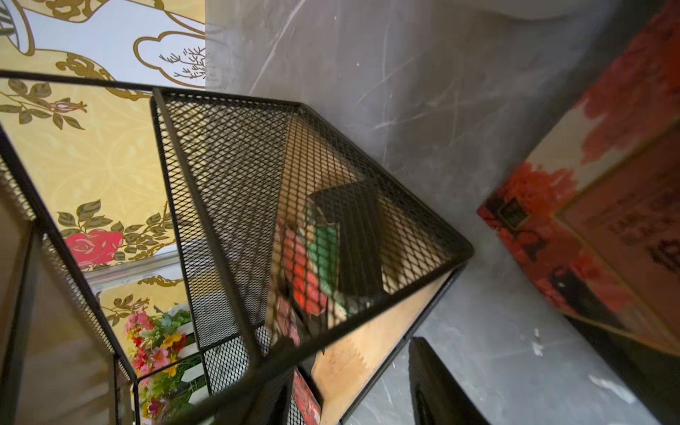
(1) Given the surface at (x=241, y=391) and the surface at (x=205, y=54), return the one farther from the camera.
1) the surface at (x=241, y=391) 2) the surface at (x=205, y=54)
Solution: 2
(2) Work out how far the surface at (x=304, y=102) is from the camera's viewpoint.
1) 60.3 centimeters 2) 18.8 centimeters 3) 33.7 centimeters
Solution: 2
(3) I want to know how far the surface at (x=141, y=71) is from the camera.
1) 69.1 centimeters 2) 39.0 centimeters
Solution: 2
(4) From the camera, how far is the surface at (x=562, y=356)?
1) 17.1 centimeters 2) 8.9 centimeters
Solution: 2
